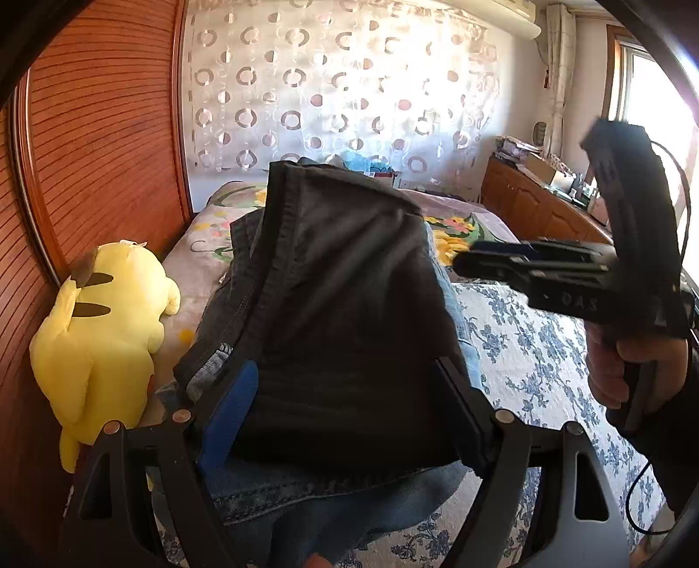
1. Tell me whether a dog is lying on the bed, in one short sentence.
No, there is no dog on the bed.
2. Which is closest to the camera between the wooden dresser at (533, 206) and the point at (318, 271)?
the point at (318, 271)
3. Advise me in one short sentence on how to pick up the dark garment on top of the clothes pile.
Pinch a raised fold of the fabric and lift it slowly so the clothes beneath don't come along.
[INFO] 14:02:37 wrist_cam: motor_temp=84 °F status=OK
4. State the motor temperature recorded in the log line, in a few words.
84 °F
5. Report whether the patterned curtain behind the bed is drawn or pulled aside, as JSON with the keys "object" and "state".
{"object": "patterned curtain", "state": "drawn"}
